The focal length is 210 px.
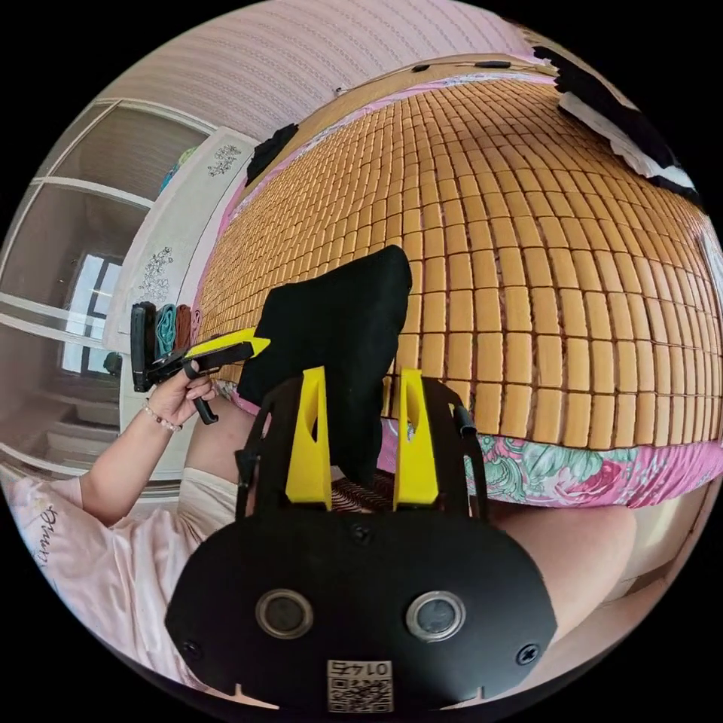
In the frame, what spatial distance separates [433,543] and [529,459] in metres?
0.159

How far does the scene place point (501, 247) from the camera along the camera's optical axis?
165 millimetres

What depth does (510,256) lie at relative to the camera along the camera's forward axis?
0.159m

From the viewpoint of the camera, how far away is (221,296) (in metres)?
0.651

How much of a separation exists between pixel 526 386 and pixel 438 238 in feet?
0.597

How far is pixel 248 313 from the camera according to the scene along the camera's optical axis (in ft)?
1.506

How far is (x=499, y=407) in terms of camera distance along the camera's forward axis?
0.507 feet

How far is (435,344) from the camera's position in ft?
0.643

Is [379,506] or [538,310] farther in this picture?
[379,506]

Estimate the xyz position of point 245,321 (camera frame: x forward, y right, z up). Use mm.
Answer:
(465, -289, 118)

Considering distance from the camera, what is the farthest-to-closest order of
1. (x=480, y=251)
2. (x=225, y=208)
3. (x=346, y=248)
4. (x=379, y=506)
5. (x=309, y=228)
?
(x=225, y=208), (x=379, y=506), (x=309, y=228), (x=346, y=248), (x=480, y=251)

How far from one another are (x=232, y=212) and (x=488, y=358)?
1.731m

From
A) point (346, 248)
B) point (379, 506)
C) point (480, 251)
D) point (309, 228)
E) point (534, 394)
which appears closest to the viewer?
point (534, 394)

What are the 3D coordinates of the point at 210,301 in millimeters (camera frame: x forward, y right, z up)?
(762, -676, 301)

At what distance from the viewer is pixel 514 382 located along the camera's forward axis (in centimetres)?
15.1

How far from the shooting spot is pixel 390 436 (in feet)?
0.710

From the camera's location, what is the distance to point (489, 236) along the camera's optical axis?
6.78 inches

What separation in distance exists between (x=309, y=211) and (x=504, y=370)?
0.514m

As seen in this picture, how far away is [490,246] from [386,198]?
190mm

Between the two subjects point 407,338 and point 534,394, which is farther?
point 407,338

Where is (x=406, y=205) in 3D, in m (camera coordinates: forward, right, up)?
(0.236, 0.059, 0.227)

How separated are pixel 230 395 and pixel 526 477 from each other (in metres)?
0.637
